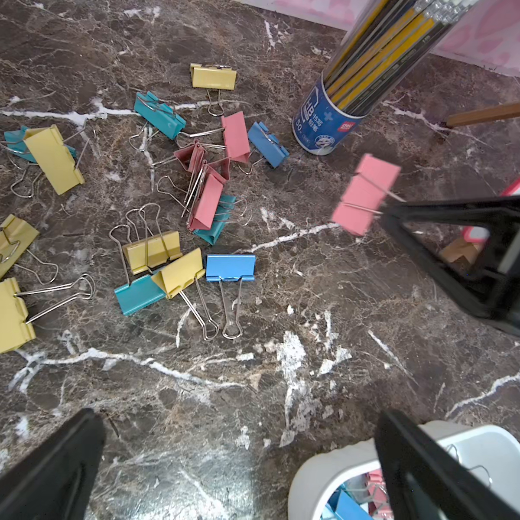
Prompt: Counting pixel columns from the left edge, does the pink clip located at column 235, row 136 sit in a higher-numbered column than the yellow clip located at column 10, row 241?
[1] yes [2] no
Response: 1

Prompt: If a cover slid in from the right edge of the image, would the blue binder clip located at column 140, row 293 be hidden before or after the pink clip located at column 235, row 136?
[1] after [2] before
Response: 1

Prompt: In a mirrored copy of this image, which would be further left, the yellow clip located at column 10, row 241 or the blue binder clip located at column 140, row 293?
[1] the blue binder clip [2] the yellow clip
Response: 1

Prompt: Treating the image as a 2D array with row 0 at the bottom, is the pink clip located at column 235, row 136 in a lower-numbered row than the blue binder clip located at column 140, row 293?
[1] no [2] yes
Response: 1

